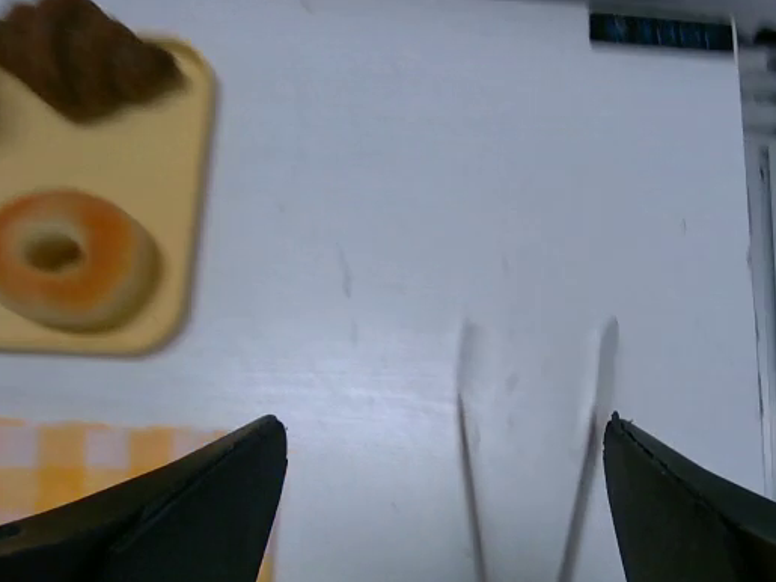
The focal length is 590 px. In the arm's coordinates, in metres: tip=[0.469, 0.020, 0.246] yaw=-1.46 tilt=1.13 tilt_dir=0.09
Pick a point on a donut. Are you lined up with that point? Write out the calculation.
Donut: pixel (71, 263)
Going straight down, the gripper lands at: (441, 478)
Error right in the picture ≈ -0.226 m
Error up in the picture ≈ 0.122 m
Picture right, in the arm's axes = (cos(yaw), sin(yaw)) = (cos(-1.46), sin(-1.46)) = (0.111, -0.994)
Picture up, in the arm's axes = (-sin(yaw), cos(yaw)) = (0.994, 0.111)
Move = error right × picture right + error up × picture up = -0.226 × (0.111, -0.994) + 0.122 × (0.994, 0.111) = (0.096, 0.238) m
Target = tip + move = (0.469, 0.020) + (0.096, 0.238) = (0.565, 0.258) m
Distance to move = √(0.096² + 0.238²) = 0.257 m
Lined up (within 0.02 m)? 0.257 ≥ 0.02, so no
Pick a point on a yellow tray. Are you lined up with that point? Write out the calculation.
Yellow tray: pixel (142, 160)
Going straight down, the gripper lands at: (441, 478)
Error right in the picture ≈ -0.206 m
Error up in the picture ≈ 0.205 m
Picture right, in the arm's axes = (cos(yaw), sin(yaw)) = (cos(-1.46), sin(-1.46)) = (0.111, -0.994)
Picture up, in the arm's axes = (-sin(yaw), cos(yaw)) = (0.994, 0.111)
Move = error right × picture right + error up × picture up = -0.206 × (0.111, -0.994) + 0.205 × (0.994, 0.111) = (0.181, 0.228) m
Target = tip + move = (0.469, 0.020) + (0.181, 0.228) = (0.650, 0.248) m
Distance to move = √(0.181² + 0.228²) = 0.291 m
Lined up (within 0.02 m)? 0.291 ≥ 0.02, so no
